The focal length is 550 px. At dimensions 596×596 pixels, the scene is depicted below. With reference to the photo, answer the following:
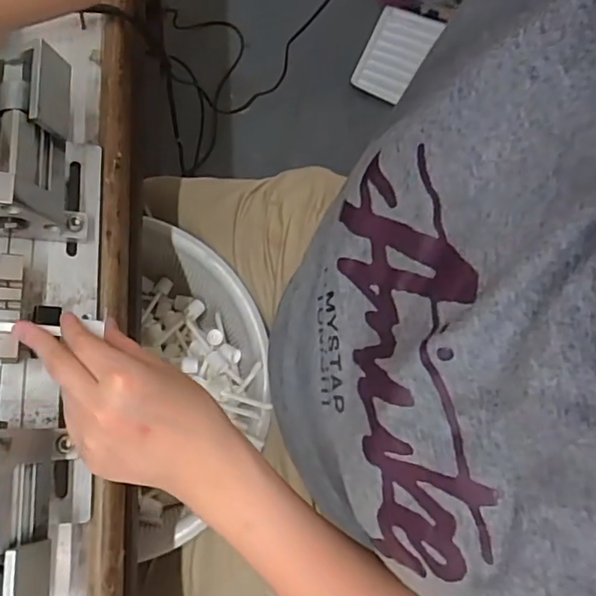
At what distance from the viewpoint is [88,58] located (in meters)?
0.447

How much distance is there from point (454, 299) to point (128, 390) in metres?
0.160

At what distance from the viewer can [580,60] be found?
0.209 m

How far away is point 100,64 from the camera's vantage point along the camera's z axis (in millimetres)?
451

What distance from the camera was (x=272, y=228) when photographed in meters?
0.585

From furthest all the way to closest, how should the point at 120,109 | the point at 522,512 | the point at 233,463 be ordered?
the point at 120,109
the point at 233,463
the point at 522,512

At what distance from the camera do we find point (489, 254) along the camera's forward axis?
0.783 feet

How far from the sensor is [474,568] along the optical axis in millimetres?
244

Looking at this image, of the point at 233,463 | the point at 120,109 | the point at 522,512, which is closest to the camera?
the point at 522,512

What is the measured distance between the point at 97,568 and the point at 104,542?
1.7cm

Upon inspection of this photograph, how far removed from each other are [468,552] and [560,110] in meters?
0.171

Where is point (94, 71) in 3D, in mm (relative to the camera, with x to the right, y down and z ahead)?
(-181, -198, 450)

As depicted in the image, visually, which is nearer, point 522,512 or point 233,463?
point 522,512

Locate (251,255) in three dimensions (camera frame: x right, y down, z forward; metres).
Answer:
(-0.059, -0.047, 0.599)

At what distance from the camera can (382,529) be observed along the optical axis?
28.0cm

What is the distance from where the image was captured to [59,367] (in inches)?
11.48

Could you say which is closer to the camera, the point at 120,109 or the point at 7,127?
the point at 7,127

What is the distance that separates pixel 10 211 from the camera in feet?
1.052

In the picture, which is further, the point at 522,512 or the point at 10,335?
the point at 10,335

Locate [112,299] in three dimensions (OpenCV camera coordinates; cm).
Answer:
(-14.5, 0.1, 40.2)

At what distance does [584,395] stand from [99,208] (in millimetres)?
331

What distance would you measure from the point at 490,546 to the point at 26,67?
38.6 centimetres

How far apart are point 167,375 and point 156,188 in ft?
1.396
